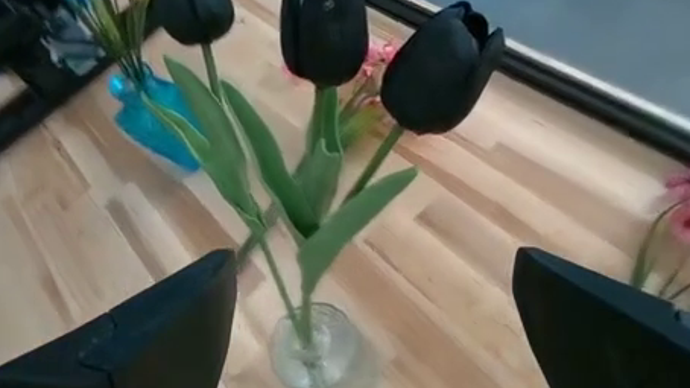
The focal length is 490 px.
Quick one: the surface at (18, 248) or the surface at (423, 162), which is farther out from the camera?
The more distant is the surface at (18, 248).
Quick one: the surface at (212, 116) or the surface at (511, 207), which is farther out from the camera?
The more distant is the surface at (511, 207).
Quick one: the surface at (93, 341) or the surface at (549, 324), which is farther out from the camera?
The more distant is the surface at (549, 324).
distance from camera to the surface at (137, 385)?
About 6.4 centimeters.
